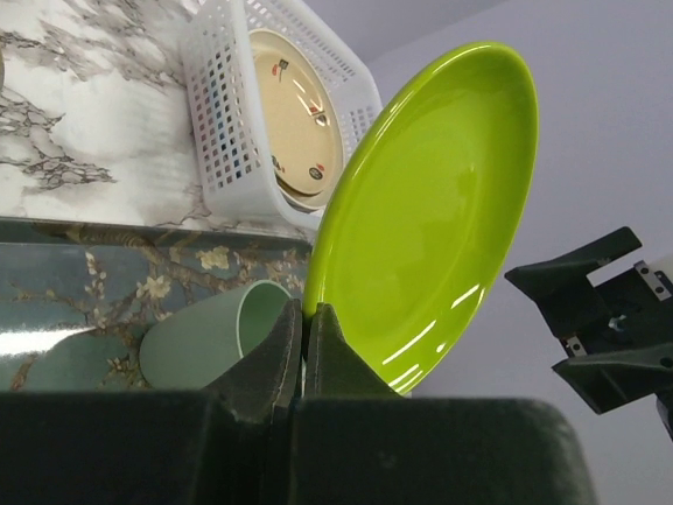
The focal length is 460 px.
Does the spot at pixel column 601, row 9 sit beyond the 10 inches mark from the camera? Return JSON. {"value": true}
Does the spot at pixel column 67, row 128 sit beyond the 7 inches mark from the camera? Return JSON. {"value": true}
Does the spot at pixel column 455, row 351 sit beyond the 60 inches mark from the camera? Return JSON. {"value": false}
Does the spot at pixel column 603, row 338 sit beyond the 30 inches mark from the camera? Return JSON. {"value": false}
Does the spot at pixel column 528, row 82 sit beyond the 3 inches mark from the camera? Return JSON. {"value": true}
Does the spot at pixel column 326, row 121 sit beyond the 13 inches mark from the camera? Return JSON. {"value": true}
